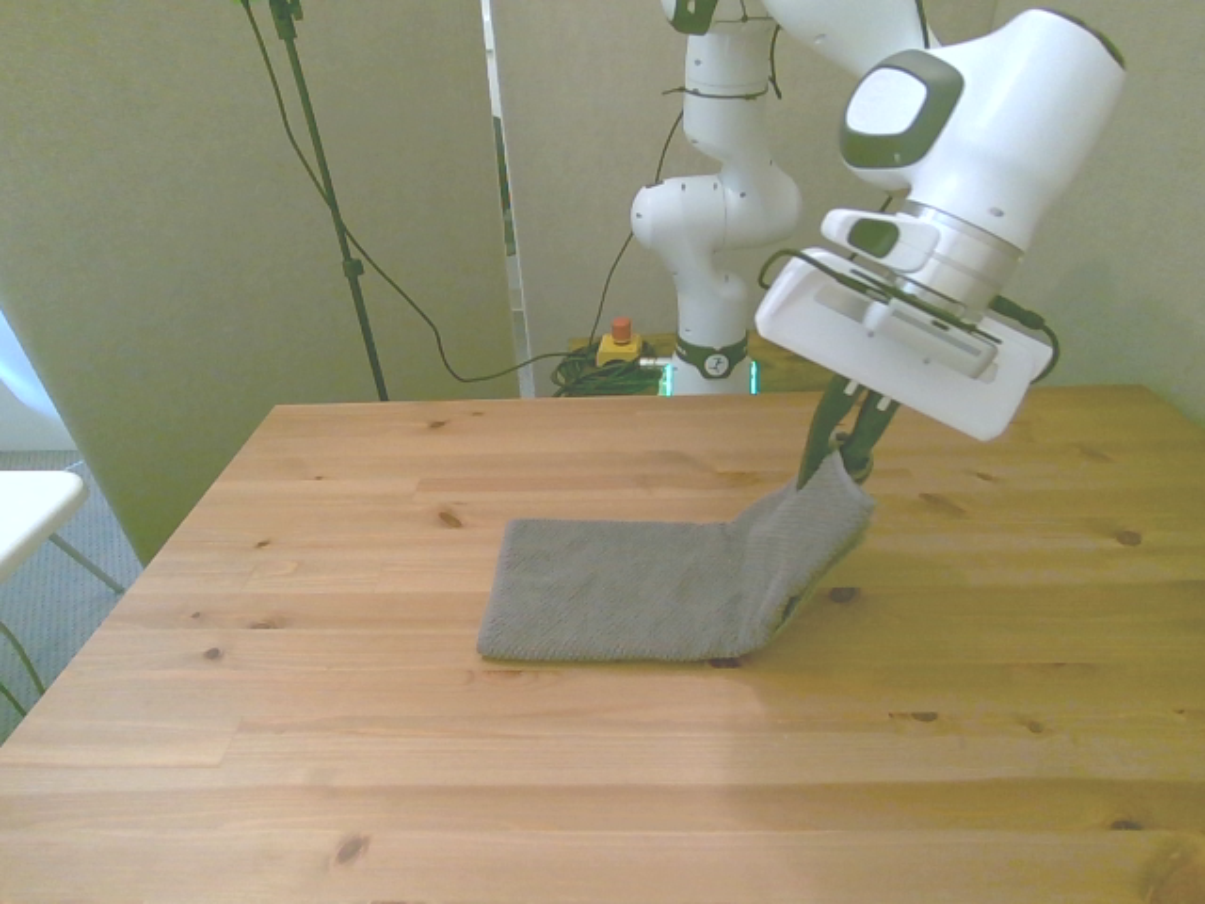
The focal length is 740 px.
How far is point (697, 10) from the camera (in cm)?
79.7
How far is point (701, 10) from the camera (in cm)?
79.7
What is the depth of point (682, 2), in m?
0.79
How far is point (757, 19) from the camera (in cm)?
81.8
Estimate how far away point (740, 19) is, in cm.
81.6
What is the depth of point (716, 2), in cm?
79.4
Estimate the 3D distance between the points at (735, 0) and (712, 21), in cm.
3.3
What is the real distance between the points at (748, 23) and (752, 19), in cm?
0.7
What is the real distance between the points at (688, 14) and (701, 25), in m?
0.02
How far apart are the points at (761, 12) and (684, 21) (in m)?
0.08
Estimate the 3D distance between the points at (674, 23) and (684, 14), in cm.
2.2
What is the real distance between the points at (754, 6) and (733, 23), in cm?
2.9
